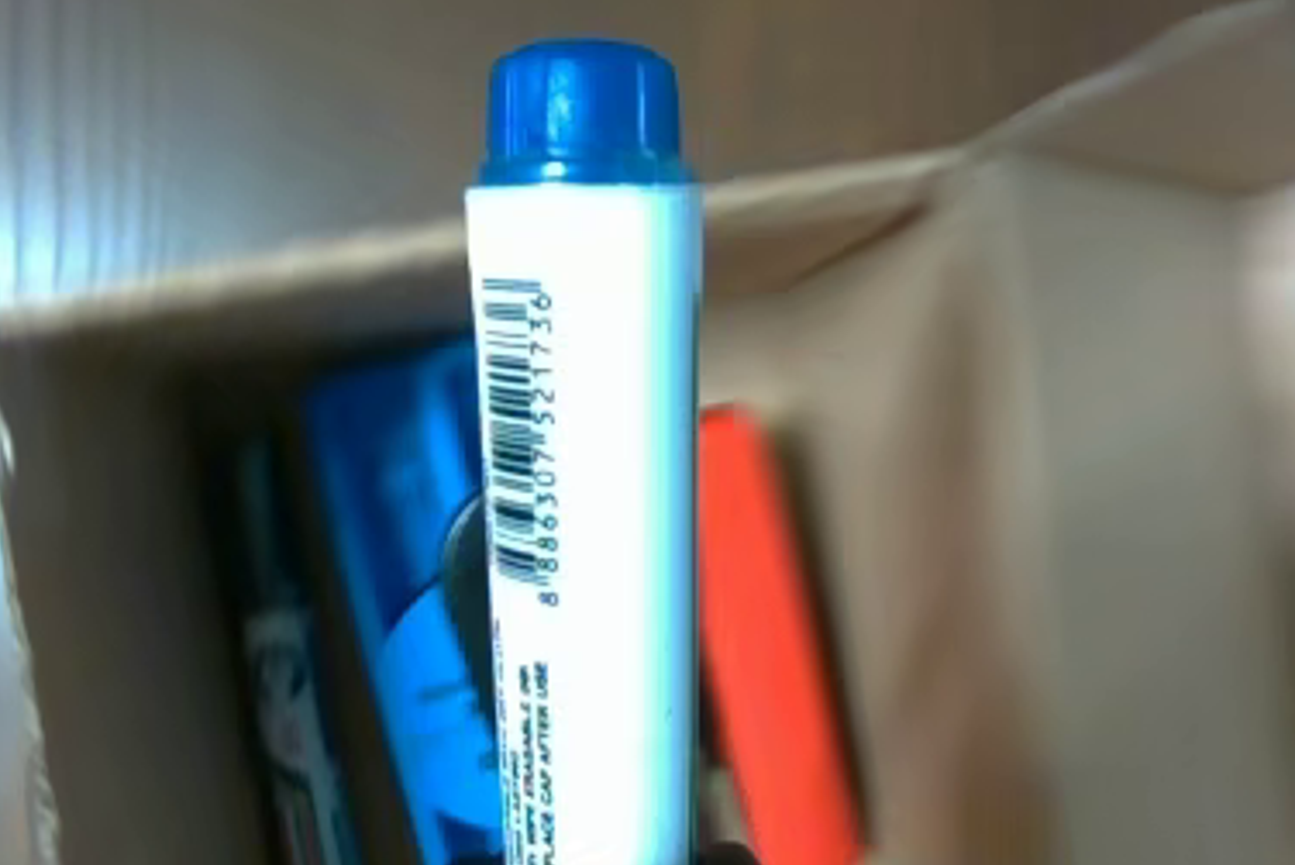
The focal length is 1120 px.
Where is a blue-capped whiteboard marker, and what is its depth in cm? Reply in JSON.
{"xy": [580, 205], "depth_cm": 6.8}
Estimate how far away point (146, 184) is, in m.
0.24
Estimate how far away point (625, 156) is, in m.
0.07
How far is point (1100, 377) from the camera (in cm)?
17.6
